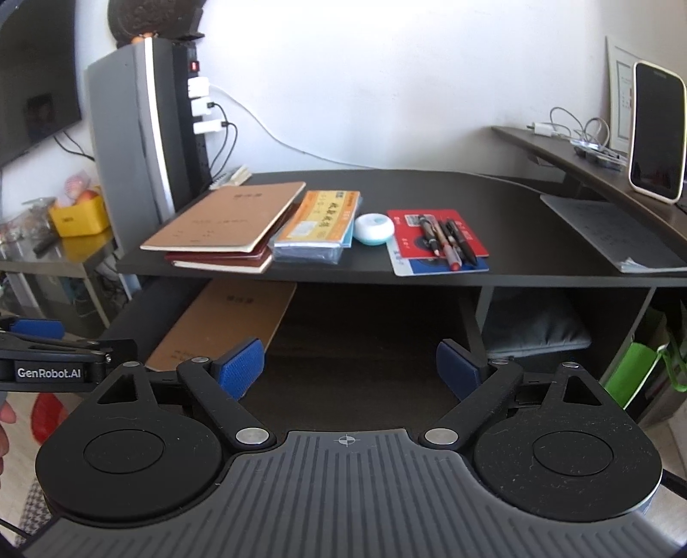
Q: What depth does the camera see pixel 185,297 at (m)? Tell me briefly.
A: Pixel 185,297 sits 0.549 m from the camera.
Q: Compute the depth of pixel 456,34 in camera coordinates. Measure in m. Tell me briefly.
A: The range from the camera to pixel 456,34 is 0.555 m.
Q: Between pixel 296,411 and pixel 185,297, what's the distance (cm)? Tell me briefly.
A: Going straight from pixel 296,411 to pixel 185,297 covers 33.1 cm.
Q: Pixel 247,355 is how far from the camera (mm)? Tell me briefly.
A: Pixel 247,355 sits 109 mm from the camera.
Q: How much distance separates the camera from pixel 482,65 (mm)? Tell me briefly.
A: From the viewpoint of this photo, pixel 482,65 is 585 mm away.
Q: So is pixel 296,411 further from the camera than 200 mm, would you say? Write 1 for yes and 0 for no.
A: 1
